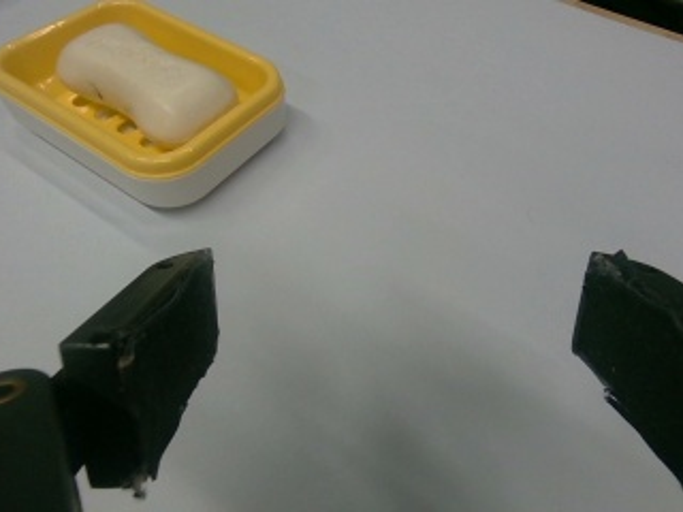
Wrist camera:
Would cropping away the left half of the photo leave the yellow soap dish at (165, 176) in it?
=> no
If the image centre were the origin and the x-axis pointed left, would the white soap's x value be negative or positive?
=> positive
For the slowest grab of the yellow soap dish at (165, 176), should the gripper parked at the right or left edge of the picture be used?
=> right
